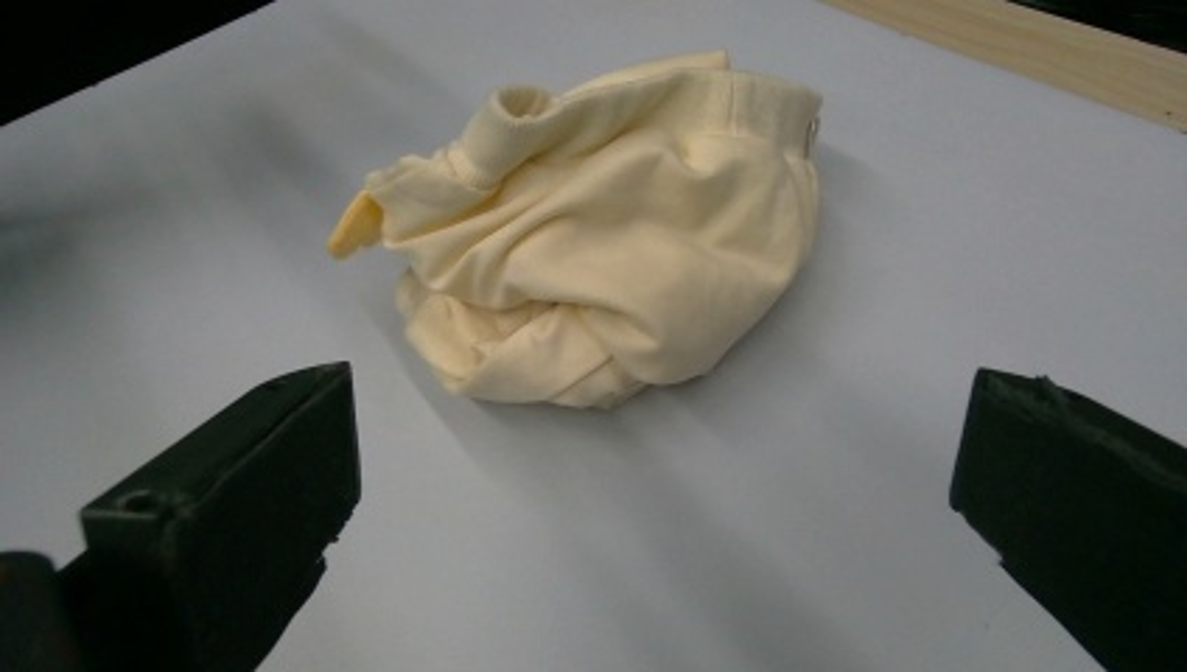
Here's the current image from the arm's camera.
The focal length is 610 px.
- the garment seen at column 617, row 239 longest visible dimension: 17.5 cm
- the garment seen at column 617, row 239 width across: 10.1 cm
